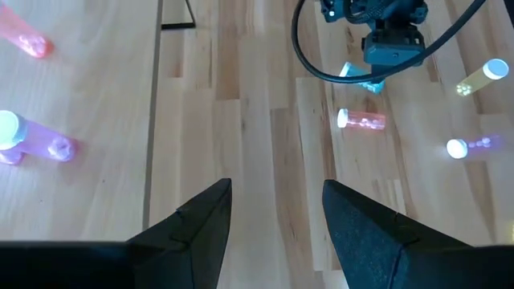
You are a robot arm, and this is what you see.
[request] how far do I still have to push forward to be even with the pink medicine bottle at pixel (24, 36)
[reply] 16.3 centimetres
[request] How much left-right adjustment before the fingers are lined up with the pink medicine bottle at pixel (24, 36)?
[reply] 22.8 centimetres left
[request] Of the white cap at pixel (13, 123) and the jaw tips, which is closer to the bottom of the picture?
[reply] the jaw tips
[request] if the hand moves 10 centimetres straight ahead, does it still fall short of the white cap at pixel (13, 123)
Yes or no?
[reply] no
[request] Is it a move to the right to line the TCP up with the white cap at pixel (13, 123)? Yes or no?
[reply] no
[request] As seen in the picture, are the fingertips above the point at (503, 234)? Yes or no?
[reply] yes
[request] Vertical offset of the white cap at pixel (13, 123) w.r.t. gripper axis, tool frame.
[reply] 1.0 centimetres up
